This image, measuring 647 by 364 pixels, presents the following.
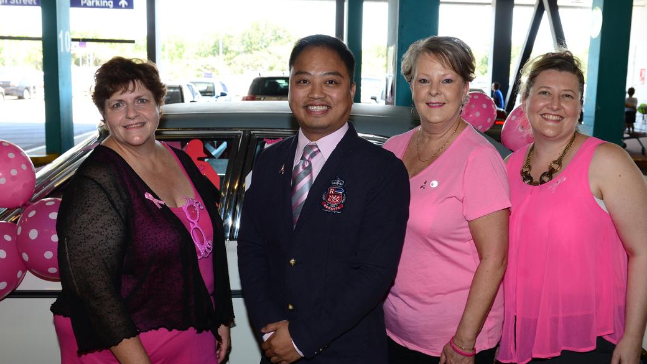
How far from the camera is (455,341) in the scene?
5.87 feet

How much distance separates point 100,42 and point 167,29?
6.57m

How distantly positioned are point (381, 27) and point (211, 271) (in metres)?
22.7

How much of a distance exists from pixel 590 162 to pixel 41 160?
703cm

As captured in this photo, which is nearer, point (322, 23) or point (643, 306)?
point (643, 306)

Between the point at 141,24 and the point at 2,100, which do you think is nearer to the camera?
the point at 141,24

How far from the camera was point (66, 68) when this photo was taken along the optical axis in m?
11.0

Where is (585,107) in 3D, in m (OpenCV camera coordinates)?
(3.57, -1.01, 8.04)

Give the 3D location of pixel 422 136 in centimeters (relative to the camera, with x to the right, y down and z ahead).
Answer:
(34, -15, 202)

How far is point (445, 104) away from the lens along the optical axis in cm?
186

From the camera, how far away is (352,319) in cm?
163

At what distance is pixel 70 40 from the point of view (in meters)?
11.1

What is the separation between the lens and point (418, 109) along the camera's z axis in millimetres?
1941

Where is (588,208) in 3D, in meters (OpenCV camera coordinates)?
(0.83, 0.08, 1.84)

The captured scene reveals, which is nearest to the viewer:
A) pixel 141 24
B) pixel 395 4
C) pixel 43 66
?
pixel 395 4

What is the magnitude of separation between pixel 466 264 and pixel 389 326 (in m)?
0.35

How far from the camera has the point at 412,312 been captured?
6.15ft

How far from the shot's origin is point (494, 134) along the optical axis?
4.30 m

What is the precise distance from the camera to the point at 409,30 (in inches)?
214

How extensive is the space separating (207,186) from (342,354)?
734 millimetres

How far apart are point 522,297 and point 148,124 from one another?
4.31 ft

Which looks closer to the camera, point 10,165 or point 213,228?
point 213,228

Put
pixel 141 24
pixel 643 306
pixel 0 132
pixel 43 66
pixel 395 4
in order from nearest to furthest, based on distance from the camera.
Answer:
pixel 643 306, pixel 395 4, pixel 43 66, pixel 0 132, pixel 141 24
